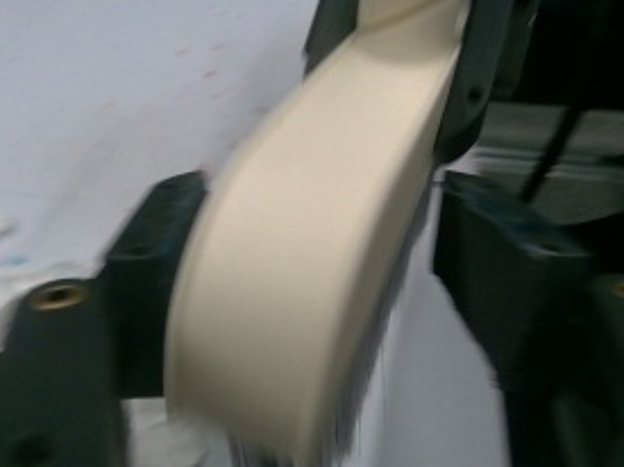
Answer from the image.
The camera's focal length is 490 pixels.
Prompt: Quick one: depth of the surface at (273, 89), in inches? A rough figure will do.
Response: 13 in.

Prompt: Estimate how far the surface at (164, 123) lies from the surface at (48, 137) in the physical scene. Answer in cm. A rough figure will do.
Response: 7 cm.

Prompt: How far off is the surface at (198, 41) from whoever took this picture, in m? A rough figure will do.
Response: 0.37 m.

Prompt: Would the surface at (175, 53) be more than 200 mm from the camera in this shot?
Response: Yes.

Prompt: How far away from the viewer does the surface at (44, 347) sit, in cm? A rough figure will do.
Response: 6 cm.

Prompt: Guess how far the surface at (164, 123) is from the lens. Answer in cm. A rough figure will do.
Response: 31 cm.

